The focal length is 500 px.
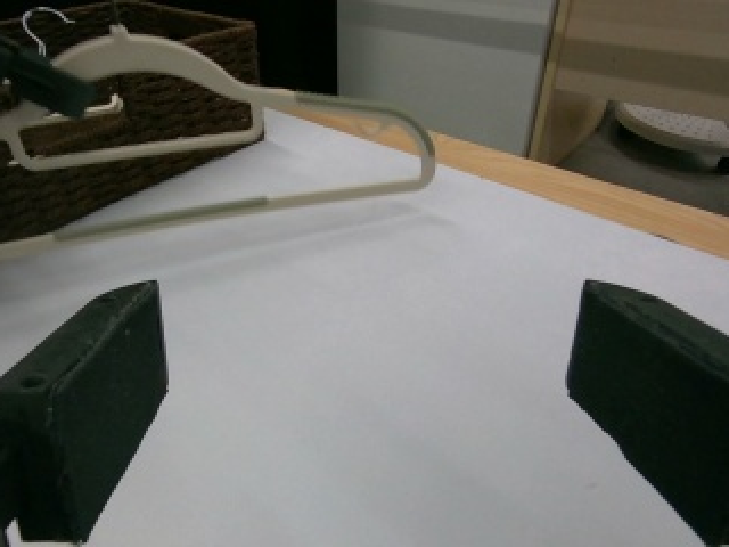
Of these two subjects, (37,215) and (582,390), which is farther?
(37,215)

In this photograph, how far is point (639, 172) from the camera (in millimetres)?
1662

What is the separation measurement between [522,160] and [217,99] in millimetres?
314

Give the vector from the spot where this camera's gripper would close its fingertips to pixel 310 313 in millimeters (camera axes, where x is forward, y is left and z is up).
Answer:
(212, 35, -20)

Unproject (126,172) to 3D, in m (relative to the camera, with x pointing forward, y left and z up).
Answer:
(0.431, 0.216, 0.092)

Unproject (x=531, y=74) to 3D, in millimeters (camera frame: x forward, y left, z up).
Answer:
(1405, -460, 551)

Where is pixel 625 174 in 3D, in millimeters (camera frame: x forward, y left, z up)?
(1657, -833, 318)

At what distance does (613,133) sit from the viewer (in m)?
1.887

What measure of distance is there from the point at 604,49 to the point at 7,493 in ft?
4.970

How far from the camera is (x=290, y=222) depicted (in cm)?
41.0

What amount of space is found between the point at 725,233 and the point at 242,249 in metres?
0.384

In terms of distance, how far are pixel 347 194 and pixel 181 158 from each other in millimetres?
182

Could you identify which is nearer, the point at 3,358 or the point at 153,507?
the point at 153,507

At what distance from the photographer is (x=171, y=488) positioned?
0.232 metres

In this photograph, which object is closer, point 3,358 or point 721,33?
point 3,358

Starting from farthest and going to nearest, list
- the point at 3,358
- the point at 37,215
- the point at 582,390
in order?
the point at 37,215 → the point at 3,358 → the point at 582,390

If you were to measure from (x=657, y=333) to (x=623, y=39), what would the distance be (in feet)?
4.723

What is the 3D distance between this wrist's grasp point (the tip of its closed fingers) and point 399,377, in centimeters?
18.1

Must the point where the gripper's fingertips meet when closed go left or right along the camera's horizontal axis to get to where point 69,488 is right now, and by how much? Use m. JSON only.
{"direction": "left", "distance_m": 0.039}

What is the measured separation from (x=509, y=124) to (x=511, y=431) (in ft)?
4.662

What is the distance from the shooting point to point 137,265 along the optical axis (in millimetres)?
368

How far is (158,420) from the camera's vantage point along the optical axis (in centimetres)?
26.1

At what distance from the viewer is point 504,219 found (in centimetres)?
40.5

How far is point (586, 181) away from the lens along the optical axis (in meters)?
0.490

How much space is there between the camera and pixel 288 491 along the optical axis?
23.2cm

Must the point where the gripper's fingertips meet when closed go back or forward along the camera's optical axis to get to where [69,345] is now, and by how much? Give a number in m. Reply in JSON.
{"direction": "back", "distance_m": 0.044}

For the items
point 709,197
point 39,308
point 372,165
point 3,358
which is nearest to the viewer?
point 3,358
